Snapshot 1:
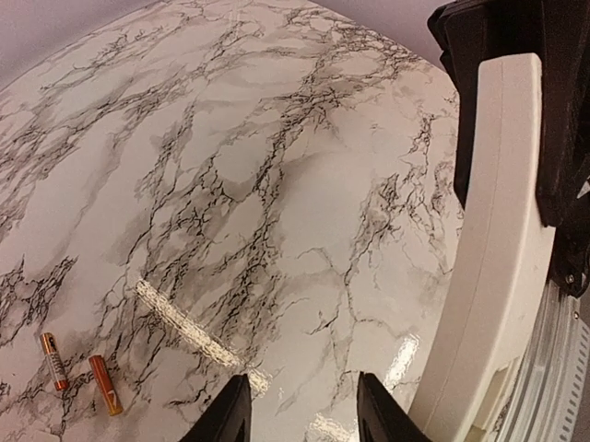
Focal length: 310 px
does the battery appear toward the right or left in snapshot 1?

Left.

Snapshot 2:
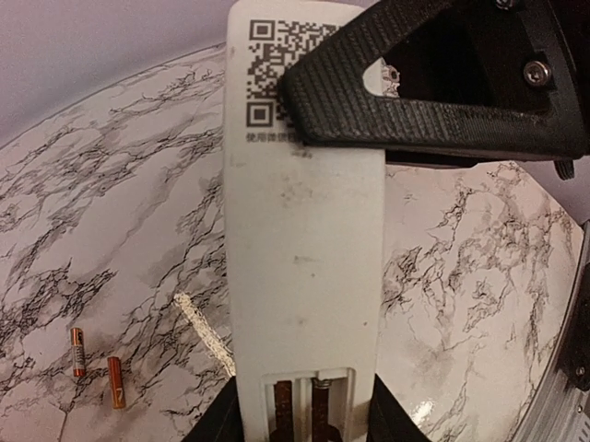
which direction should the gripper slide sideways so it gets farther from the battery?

Right.

